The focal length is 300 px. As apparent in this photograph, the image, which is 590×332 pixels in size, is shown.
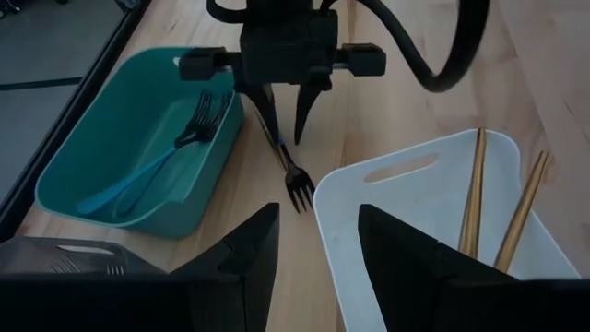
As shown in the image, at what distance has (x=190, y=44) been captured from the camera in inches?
18.69

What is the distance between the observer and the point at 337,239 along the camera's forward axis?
0.266 metres

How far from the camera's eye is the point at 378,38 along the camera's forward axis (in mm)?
390

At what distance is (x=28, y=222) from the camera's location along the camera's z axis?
0.357 metres

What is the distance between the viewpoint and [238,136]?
1.163 ft

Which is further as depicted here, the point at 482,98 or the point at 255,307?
the point at 482,98

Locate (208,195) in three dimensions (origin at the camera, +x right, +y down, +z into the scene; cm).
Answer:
(-9.1, 2.8, 30.8)

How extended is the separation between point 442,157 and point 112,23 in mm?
2966

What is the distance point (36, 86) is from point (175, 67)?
259.3cm

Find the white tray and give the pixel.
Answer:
(370, 199)

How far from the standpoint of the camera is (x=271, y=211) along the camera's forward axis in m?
0.097

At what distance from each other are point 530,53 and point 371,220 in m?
0.364

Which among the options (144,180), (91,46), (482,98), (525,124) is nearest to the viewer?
(525,124)

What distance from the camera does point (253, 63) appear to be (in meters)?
0.220

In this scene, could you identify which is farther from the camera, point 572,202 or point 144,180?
point 144,180

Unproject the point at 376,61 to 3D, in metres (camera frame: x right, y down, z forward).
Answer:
(0.068, -0.091, 0.253)

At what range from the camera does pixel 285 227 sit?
0.285 metres

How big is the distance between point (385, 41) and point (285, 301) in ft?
1.086

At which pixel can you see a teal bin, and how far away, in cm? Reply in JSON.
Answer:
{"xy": [138, 138], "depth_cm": 37.4}
